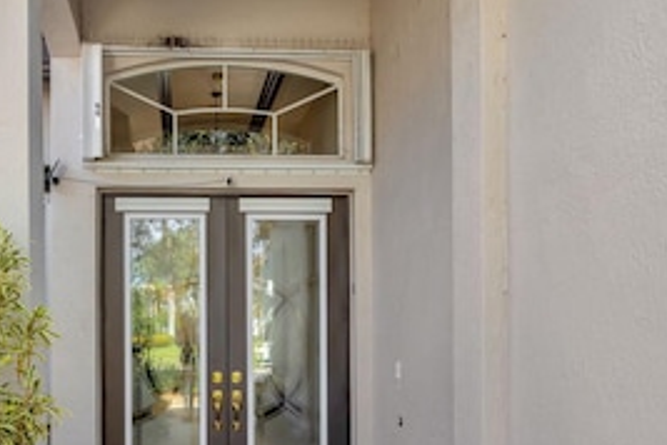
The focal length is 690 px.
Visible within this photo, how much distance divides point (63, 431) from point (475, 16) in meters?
4.75

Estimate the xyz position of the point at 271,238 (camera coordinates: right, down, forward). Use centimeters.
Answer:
(-63, 17, 676)

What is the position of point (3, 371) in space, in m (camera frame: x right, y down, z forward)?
(-1.59, 0.71, 3.10)

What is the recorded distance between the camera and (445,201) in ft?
15.2

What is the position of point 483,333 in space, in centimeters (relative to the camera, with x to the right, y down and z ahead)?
(80, 63, 393)

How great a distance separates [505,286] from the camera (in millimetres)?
3951

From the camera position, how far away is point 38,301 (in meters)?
3.51

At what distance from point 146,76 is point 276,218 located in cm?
181

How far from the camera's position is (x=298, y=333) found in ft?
22.1

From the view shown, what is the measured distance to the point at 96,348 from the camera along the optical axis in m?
6.14

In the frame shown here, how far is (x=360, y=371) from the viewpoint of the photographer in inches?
257

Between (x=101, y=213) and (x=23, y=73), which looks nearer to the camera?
(x=23, y=73)

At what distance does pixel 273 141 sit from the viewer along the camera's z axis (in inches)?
268

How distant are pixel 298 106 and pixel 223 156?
0.89 m

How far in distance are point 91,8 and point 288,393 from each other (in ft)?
13.2

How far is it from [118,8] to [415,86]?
2.97m

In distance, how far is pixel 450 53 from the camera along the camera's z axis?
464 centimetres

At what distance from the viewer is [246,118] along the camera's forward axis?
6.83m

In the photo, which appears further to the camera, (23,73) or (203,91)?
(203,91)

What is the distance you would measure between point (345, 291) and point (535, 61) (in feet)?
11.0

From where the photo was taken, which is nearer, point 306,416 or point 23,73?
point 23,73
